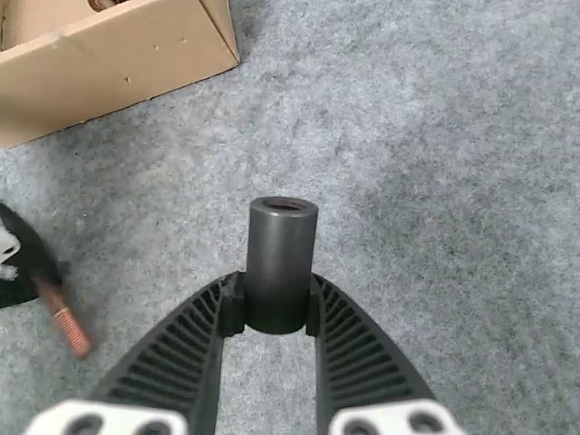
How wide does the sleeve measure (millimetres)?

20mm

What is the maximum extent of the sleeve (millimetres)?

42mm

How far away does the sleeve sit from the point where this was shot (millimetres)?

117mm

